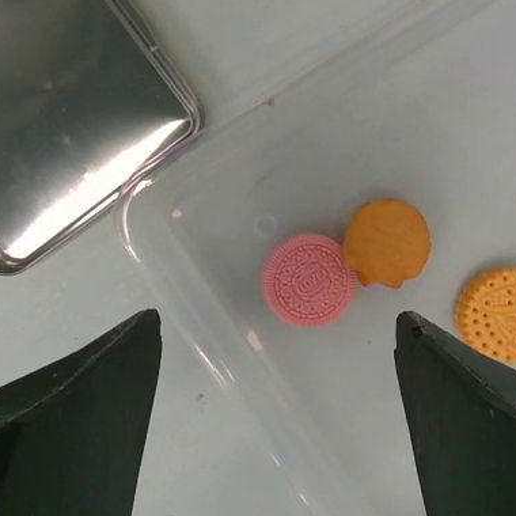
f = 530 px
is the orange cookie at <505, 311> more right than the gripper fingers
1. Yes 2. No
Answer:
1.
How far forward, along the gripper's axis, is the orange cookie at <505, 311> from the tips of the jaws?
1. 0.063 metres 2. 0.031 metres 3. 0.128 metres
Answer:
1.
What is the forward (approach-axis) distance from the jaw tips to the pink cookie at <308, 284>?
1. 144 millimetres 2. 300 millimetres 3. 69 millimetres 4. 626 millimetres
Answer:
3.
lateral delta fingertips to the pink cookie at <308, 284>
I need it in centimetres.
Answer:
1.5 centimetres to the right
